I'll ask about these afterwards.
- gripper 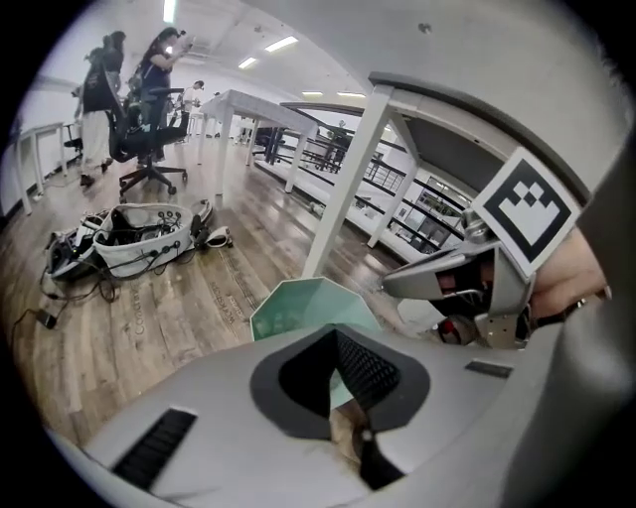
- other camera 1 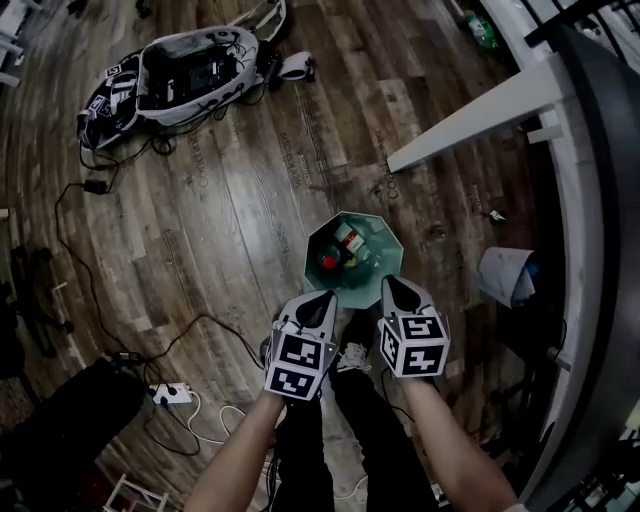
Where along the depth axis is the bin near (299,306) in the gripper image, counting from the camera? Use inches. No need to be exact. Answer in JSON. {"value_in": 13}
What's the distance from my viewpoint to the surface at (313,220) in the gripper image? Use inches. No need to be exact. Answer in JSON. {"value_in": 44}
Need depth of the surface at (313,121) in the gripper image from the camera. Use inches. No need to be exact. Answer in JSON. {"value_in": 41}
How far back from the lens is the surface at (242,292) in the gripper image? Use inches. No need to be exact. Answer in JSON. {"value_in": 19}
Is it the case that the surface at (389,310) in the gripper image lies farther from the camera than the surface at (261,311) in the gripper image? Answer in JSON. {"value": true}
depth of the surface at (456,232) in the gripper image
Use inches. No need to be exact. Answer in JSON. {"value_in": 34}
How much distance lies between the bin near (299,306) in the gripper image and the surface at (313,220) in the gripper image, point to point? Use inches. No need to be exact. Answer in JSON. {"value_in": 34}
